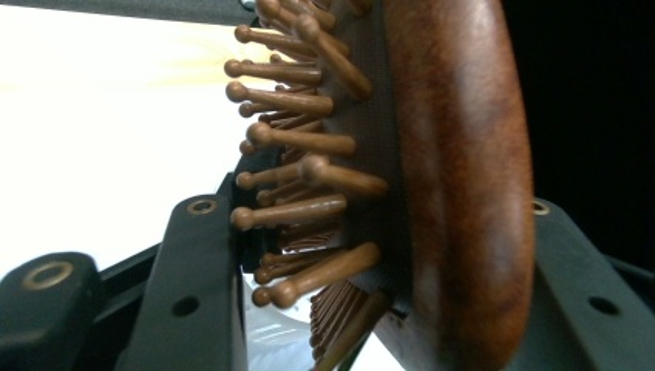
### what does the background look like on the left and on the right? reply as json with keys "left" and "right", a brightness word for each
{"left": "bright", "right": "dark"}

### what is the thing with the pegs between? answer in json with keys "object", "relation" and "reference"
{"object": "wooden hairbrush", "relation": "between", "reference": "dark gripper fingers"}

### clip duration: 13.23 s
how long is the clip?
the clip is 13.23 s long.

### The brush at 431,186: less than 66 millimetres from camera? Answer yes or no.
yes

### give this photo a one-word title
hairbrush

